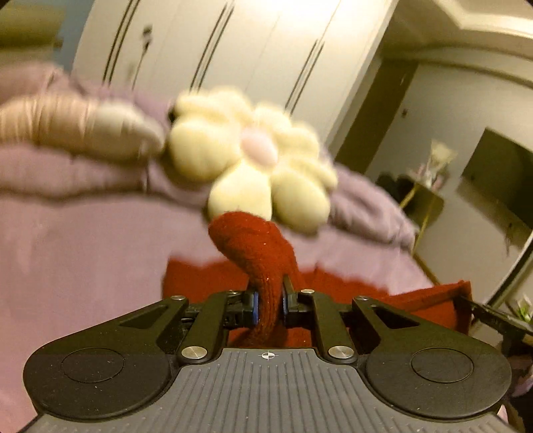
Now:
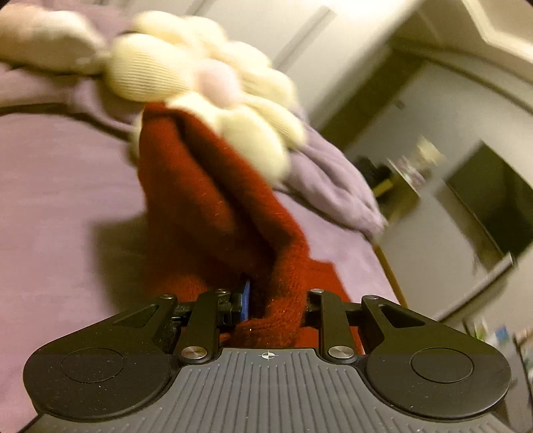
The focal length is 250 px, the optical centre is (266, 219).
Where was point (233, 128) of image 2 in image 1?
[281, 184]
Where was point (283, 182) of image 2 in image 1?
[329, 220]
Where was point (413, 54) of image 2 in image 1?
[404, 60]
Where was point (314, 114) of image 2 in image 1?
[329, 143]
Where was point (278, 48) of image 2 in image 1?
[287, 92]
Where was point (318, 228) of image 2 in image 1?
[363, 252]
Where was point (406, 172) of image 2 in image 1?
[427, 177]
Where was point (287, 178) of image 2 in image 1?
[331, 216]
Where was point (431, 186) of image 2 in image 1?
[452, 184]
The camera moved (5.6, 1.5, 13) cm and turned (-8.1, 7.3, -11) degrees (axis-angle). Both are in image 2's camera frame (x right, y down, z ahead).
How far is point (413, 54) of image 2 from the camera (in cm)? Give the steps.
Same point in image 1: (404, 60)
Lens distortion: too large to triangulate
Estimated depth ≈ 236.1 cm
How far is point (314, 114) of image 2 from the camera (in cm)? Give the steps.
Same point in image 1: (329, 143)
Lens distortion: too large to triangulate
Estimated depth ≈ 196.7 cm
